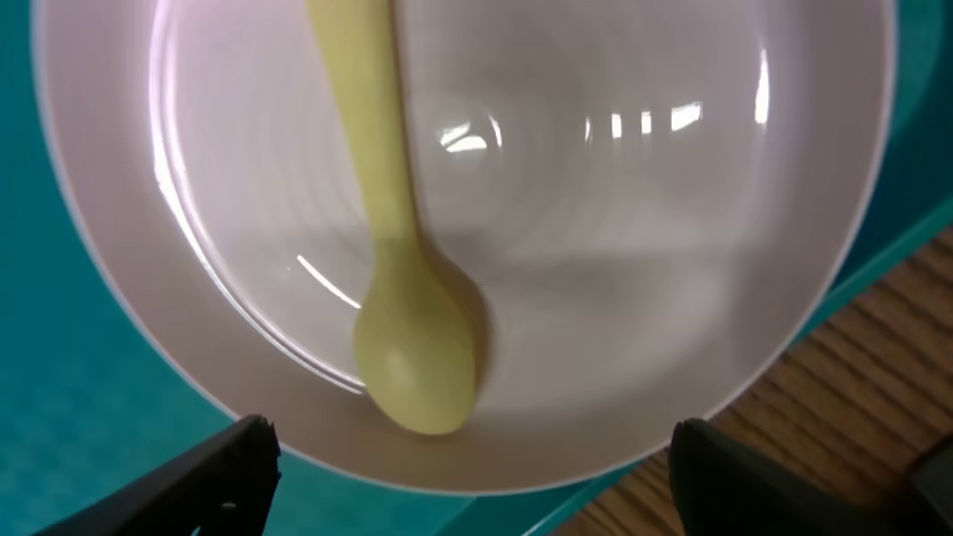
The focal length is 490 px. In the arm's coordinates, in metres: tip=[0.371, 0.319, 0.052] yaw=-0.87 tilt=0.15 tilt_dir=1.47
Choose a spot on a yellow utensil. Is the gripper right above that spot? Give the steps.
Yellow utensil: at (411, 328)
Where the gripper would land: (489, 333)
Error right in the picture ≈ -0.022 m
Error up in the picture ≈ 0.004 m
Picture right, in the arm's axes = (cos(yaw), sin(yaw)) = (cos(-0.87), sin(-0.87)) = (0.645, -0.764)
Picture up, in the arm's axes = (-sin(yaw), cos(yaw)) = (0.764, 0.645)
Move = error right * picture right + error up * picture up = -0.022 * (0.645, -0.764) + 0.004 * (0.764, 0.645) = (-0.011, 0.019) m
Goal = tip + move = (0.371, 0.319) + (-0.011, 0.019) = (0.360, 0.338) m
Length of the move = sqrt((-0.011)^2 + 0.019^2) = 0.022 m
Lined up (within 0.02 m)? 0.022 >= 0.02, so no
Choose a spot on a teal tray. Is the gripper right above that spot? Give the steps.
Teal tray: at (104, 414)
Where the gripper would land: (489, 333)
Error right in the picture ≈ -0.141 m
Error up in the picture ≈ -0.043 m
Picture right, in the arm's axes = (cos(yaw), sin(yaw)) = (cos(-0.87), sin(-0.87)) = (0.645, -0.764)
Picture up, in the arm's axes = (-sin(yaw), cos(yaw)) = (0.764, 0.645)
Move = error right * picture right + error up * picture up = -0.141 * (0.645, -0.764) + (-0.043) * (0.764, 0.645) = (-0.124, 0.080) m
Goal = tip + move = (0.371, 0.319) + (-0.124, 0.080) = (0.247, 0.399) m
Length of the move = sqrt((-0.124)^2 + 0.080^2) = 0.148 m
Lined up (within 0.02 m)? 0.148 >= 0.02, so no
